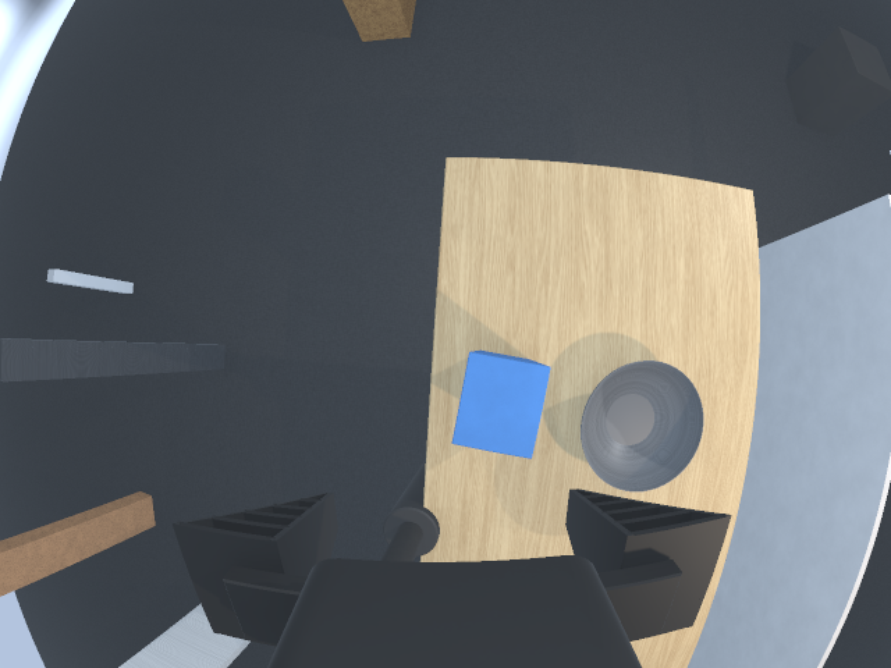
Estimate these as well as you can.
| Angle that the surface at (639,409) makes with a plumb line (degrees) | 90° |
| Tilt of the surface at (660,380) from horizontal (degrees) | 47° |
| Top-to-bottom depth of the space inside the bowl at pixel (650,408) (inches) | 2.7 inches |
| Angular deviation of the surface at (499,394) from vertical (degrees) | 90° |
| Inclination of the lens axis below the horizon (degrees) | 83° |
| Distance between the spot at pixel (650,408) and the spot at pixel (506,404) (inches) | 13.5 inches |
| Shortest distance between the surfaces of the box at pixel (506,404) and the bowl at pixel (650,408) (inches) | 3.2 inches |
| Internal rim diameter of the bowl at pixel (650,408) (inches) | 7.2 inches |
